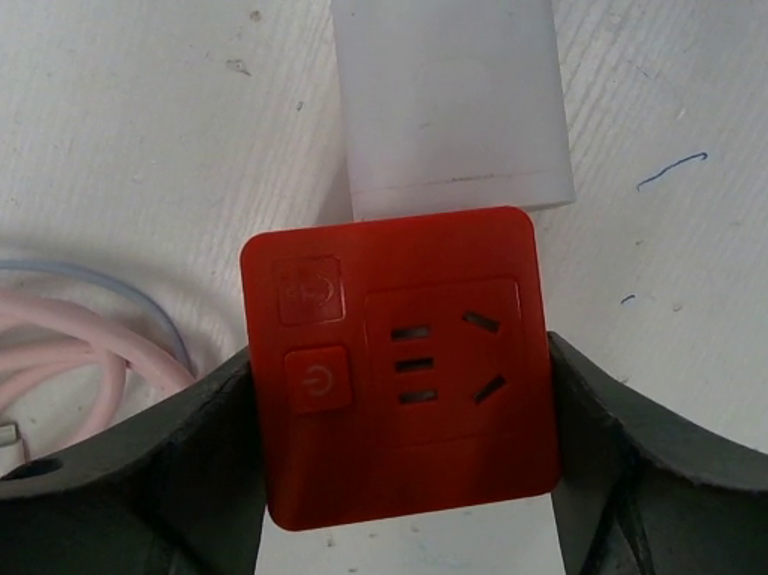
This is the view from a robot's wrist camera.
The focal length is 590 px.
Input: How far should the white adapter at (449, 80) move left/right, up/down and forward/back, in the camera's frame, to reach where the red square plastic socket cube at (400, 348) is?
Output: 1 centimetre to the left / 6 centimetres down / 3 centimetres back
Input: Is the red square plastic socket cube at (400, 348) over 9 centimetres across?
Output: no
